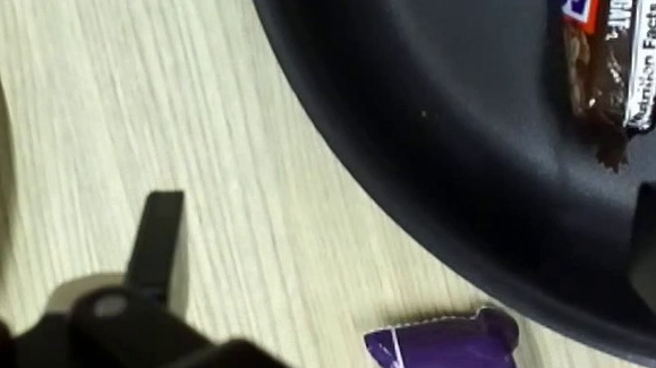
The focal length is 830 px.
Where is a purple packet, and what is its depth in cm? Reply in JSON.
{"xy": [445, 357], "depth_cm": 25.8}
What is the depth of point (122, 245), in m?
0.295
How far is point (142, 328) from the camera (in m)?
0.110
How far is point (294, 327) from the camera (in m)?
0.284
